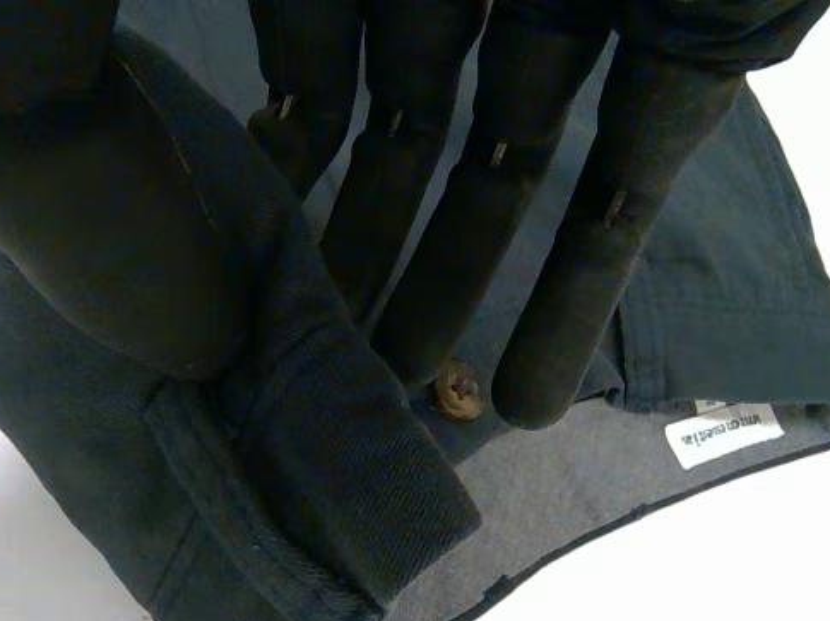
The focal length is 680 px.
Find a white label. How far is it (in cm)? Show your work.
Location: (729, 428)
Edges: (716, 410), (731, 451)
Span in the image = sqrt((731 - 716)**2 + (451 - 410)**2) = 44 px
Physical span ~ 1.7 cm
Distance = focal length * physical span / span in the image = 680 * 1.7 / 44 = 26.3 cm
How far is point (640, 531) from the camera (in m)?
0.219
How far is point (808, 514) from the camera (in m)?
0.260
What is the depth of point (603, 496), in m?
0.217
